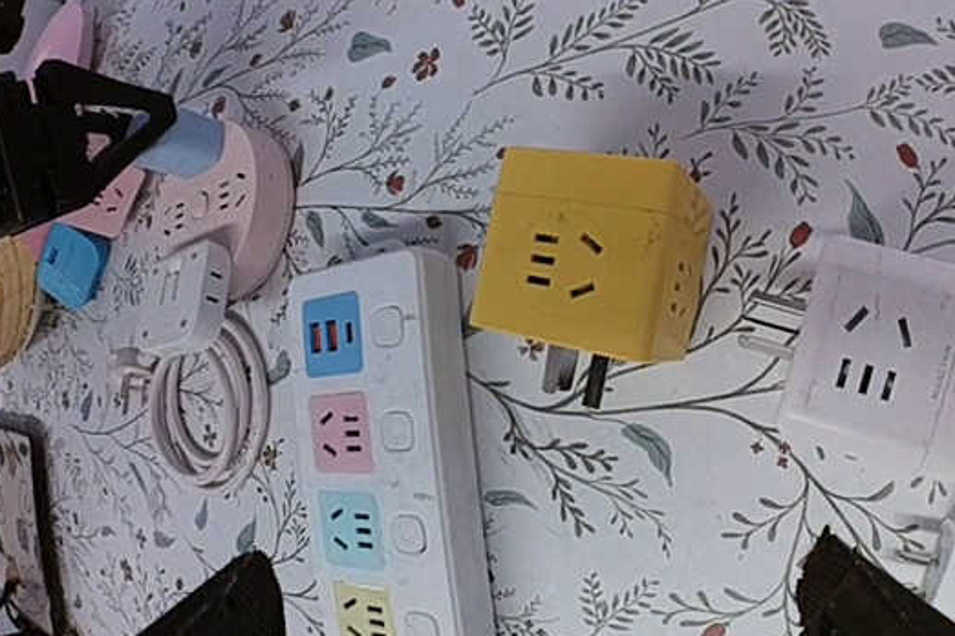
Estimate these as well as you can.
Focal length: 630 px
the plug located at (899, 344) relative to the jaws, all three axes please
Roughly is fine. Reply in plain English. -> For the jaws to reach the plug located at (899, 344), they need to travel 0.09 m to the right, 0.01 m up and 0.06 m forward.
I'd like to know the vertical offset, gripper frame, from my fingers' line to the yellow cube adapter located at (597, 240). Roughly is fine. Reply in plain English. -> The vertical component of the yellow cube adapter located at (597, 240)'s offset from the gripper axis, in the wrist image, is 0.02 m up.
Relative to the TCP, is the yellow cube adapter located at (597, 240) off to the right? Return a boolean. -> true
